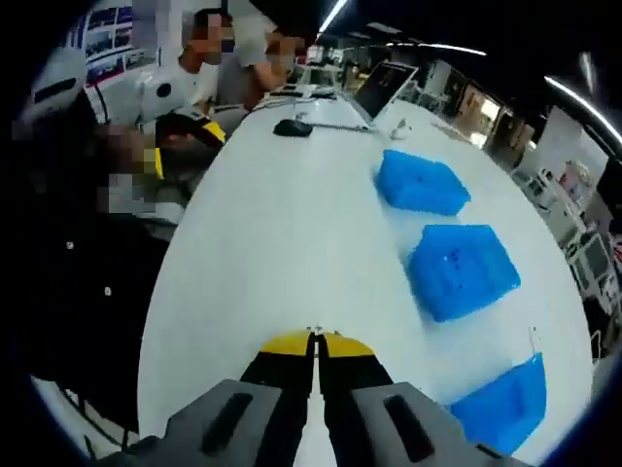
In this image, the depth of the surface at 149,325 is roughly 16.4 cm.
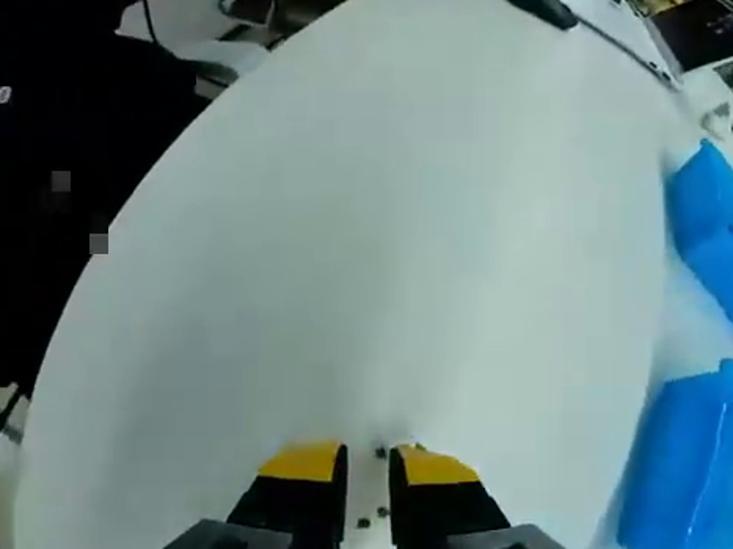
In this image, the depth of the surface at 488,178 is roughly 17.1 cm.
